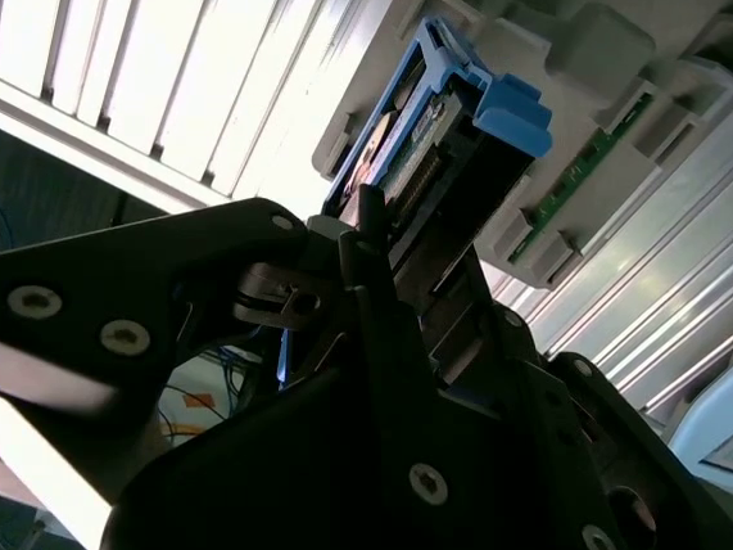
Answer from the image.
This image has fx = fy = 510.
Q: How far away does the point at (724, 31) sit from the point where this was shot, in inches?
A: ~11.1 inches
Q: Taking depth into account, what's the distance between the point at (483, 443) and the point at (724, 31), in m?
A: ~0.316 metres
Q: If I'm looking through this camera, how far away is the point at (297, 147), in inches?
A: ~14.1 inches
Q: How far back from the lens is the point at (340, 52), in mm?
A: ~322 millimetres
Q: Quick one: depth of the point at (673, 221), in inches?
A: ~14.5 inches
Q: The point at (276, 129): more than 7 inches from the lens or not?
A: yes
